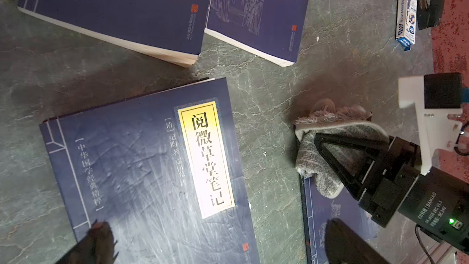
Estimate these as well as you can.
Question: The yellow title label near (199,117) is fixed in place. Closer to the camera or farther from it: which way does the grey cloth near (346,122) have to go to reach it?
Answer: Closer.

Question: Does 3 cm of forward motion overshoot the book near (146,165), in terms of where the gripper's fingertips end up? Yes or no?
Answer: No.

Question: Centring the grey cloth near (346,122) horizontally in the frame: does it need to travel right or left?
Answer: Left.

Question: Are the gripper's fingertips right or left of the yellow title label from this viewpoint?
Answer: Right.

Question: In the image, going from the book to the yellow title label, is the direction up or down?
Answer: Up.

